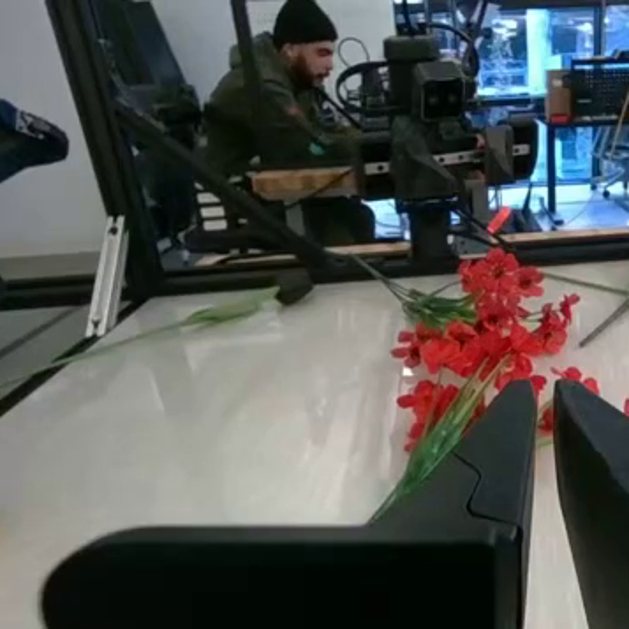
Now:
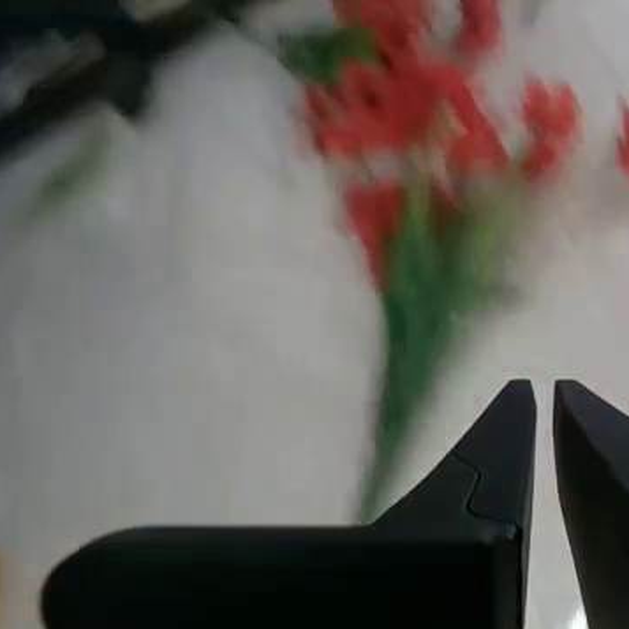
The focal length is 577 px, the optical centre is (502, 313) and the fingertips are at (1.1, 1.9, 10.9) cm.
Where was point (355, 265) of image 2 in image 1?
[401, 430]
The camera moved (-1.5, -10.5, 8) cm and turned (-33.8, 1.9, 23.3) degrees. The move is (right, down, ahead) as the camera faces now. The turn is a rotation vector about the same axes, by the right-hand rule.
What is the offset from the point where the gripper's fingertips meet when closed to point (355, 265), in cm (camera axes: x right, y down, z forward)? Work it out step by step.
Same point in image 1: (401, 430)
Lens distortion: small
Without the rotation = (401, 430) rotated by (33.8, -1.9, -23.3) degrees = (362, 124)
Shift in y = 124 - 265 = -141 px
Pixels from centre = 124 - 313 = -189 px
Depth = (focal length · move down - pixels from centre · move ahead) / shift = (577 · (-10.5) - (-189) · 8) / (-141) = (-6058.5 - (-1512)) / (-141) = -4546.5 / (-141) = 32.2 cm
Right of the camera = (x - centre x) · depth / focal length = (355 - 502) · 32.2 / 577 = -8.2 cm
Down from the camera = (y - centre y) · depth / focal length = (265 - 313) · 32.2 / 577 = -2.7 cm
Offset = (right, down, depth) - fingertips = (-8.2, -2.7, 32.2) - (1.1, 1.9, 10.9) = (-9.3, -4.6, 21.3) cm
Between the fingers? no
